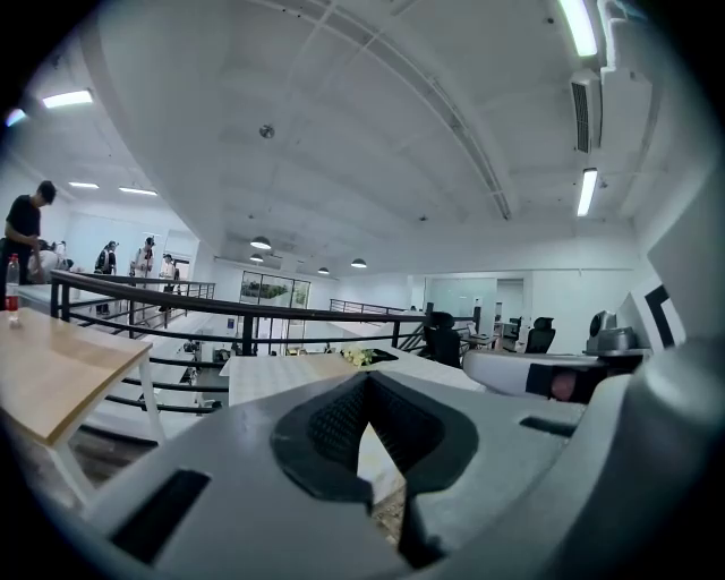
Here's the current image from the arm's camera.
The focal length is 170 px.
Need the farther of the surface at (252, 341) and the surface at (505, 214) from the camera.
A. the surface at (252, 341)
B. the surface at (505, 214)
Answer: B.
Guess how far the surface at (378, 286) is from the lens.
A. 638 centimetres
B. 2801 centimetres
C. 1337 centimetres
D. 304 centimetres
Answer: A.
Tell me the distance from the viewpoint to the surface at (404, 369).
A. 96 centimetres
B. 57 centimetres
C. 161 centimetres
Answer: A.
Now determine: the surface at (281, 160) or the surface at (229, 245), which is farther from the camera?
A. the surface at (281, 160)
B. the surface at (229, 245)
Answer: B.
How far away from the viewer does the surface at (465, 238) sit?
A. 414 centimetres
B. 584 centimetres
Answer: A.
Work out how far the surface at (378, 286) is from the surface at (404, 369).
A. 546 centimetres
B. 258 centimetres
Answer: A.
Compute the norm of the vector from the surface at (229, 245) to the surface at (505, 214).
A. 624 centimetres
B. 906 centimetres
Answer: B.
